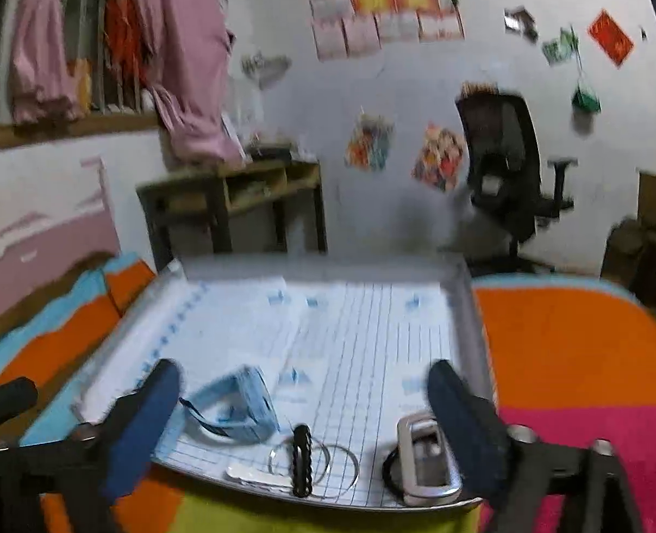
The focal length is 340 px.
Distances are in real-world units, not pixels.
Euclidean distance the spot at pixel (77, 286) to the spot at pixel (380, 532)	95.9 cm
the spot at pixel (230, 81) depth value	171.2 cm
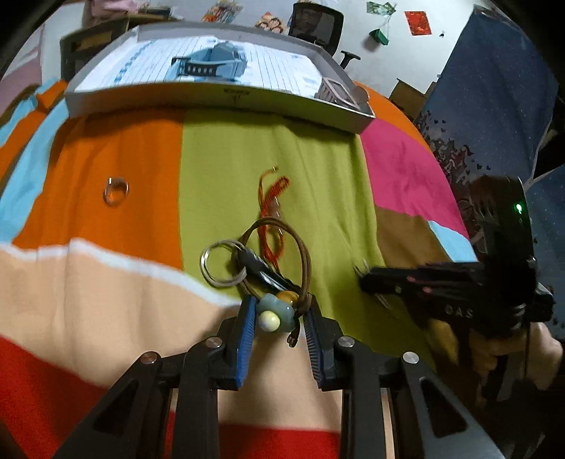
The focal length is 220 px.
Euclidean distance the spot at pixel (457, 241) to the spot at pixel (190, 172)	41.8 cm
the spot at pixel (209, 136) depth value	16.4 cm
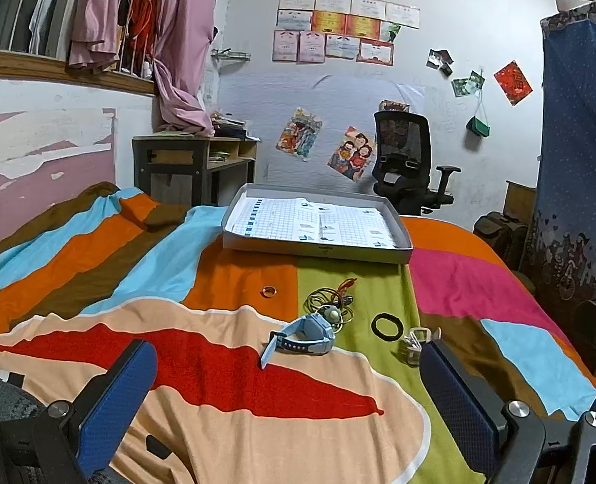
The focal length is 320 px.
Euclidean distance the spot at pixel (216, 473) to the spot at pixel (204, 141)	132.6 cm
the spot at pixel (257, 174) depth value	252.9 cm
